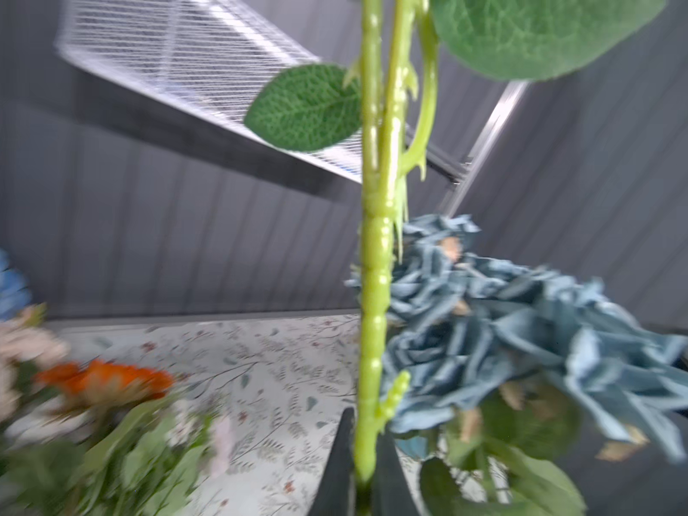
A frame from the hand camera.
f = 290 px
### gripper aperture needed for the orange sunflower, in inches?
1.5 inches

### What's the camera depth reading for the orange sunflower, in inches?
10.4 inches

